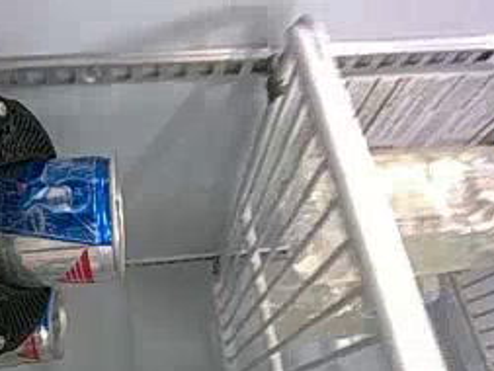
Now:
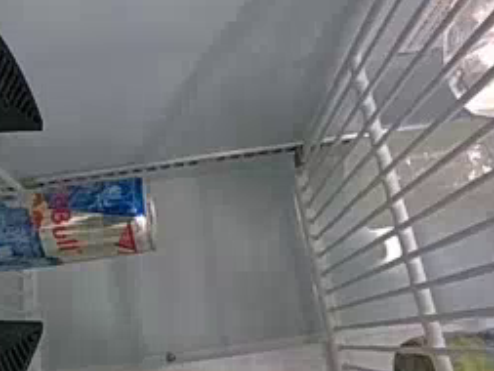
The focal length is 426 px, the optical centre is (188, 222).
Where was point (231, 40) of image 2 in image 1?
[135, 178]
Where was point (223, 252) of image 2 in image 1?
[144, 352]
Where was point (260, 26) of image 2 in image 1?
[159, 169]
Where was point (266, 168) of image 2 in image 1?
[190, 272]
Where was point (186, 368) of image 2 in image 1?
out of view
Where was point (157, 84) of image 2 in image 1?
hidden
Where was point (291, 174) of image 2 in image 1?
[213, 279]
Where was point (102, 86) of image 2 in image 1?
hidden
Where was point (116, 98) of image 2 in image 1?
hidden
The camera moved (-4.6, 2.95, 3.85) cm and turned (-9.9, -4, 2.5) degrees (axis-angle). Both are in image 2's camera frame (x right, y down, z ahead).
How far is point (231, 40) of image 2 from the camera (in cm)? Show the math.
Same point in image 1: (135, 178)
Lens distortion: small
Without the rotation = (135, 178) rotated by (9.9, 4, -2.5) degrees = (160, 104)
Shift in x = 160 - 231 = -71 px
Pixels from centre = 160 - 188 = -28 px
Depth = (focal length × move right - pixels from centre × move ahead) / shift = (426 × (-4.6) - (-28) × 3.85) / (-71) = (-1959.6 - (-107.8)) / (-71) = -1851.8 / (-71) = 26.1 cm
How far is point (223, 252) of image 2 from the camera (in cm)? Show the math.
Same point in image 1: (144, 352)
Lens distortion: small
Without the rotation = (144, 352) rotated by (9.9, 4, -2.5) degrees = (179, 276)
Shift in x = 179 - 223 = -44 px
Pixels from centre = 179 - 188 = -9 px
Depth = (focal length × move right - pixels from centre × move ahead) / shift = (426 × (-4.6) - (-9) × 3.85) / (-44) = (-1959.6 - (-34.65)) / (-44) = -1924.95 / (-44) = 43.7 cm
